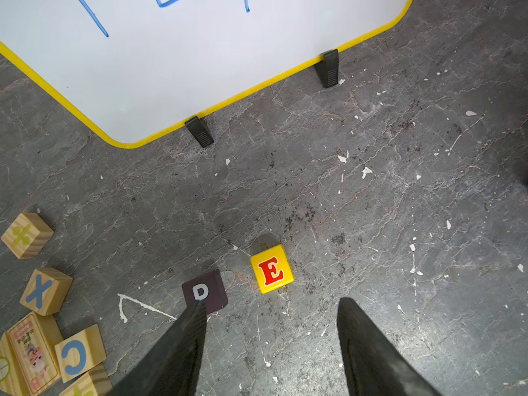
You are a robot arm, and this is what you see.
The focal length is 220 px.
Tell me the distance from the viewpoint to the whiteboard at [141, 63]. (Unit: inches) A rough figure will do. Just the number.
6
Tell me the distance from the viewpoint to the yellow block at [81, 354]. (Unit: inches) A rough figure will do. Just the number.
7
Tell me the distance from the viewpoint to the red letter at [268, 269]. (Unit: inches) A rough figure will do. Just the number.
7
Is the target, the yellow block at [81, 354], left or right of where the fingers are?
left
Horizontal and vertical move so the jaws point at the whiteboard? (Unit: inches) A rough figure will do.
4 left, 4 up
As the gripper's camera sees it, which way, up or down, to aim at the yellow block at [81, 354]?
down
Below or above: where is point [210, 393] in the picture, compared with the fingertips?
below
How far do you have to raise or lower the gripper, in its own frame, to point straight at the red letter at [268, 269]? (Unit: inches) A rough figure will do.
2 down
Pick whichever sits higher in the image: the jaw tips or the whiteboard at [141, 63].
the whiteboard at [141, 63]
